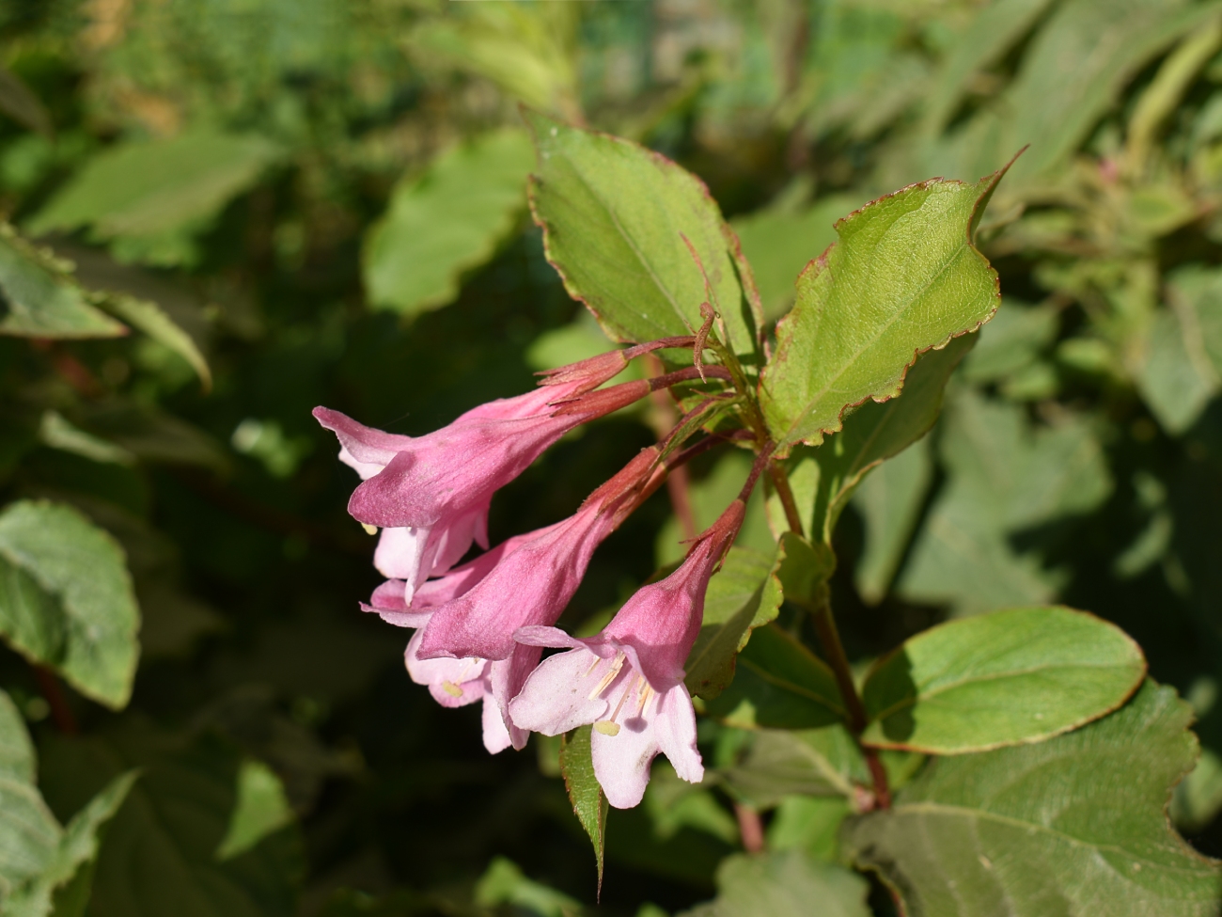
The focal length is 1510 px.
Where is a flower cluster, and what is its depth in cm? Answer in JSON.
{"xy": [538, 573], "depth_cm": 14.7}
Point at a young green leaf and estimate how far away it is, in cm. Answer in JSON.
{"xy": [880, 306], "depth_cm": 14.7}
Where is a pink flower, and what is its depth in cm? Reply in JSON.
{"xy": [463, 466], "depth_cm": 14.8}
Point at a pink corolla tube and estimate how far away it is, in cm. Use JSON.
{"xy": [631, 676], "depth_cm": 14.8}
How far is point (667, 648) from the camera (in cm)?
14.1
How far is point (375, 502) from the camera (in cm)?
14.3
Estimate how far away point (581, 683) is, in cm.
14.3
